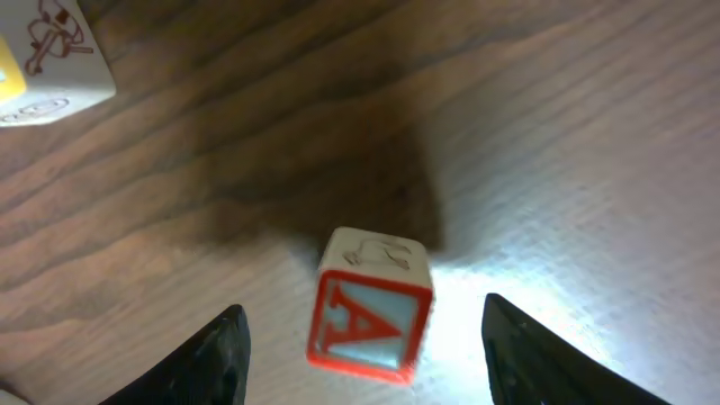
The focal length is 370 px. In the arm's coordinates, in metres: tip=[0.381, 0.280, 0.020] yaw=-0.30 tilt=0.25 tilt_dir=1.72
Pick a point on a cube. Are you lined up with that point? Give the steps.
Cube: pixel (377, 295)
Going straight down, the gripper lands at: (355, 334)
Offset right in the picture ~ 0.006 m
Offset up in the picture ~ 0.012 m
Picture right, in the arm's axes = (cos(yaw), sin(yaw)) = (cos(-0.30), sin(-0.30)) = (0.955, -0.296)
Picture up, in the arm's axes = (-sin(yaw), cos(yaw)) = (0.296, 0.955)
Move = offset right * picture right + offset up * picture up = 0.006 * (0.955, -0.296) + 0.012 * (0.296, 0.955) = (0.009, 0.010) m
Goal = tip + move = (0.381, 0.280) + (0.009, 0.010) = (0.390, 0.290) m
Length of the move = sqrt(0.009**2 + 0.010**2) = 0.013 m
Lined up (within 0.02 m)? 0.013 < 0.02, so yes
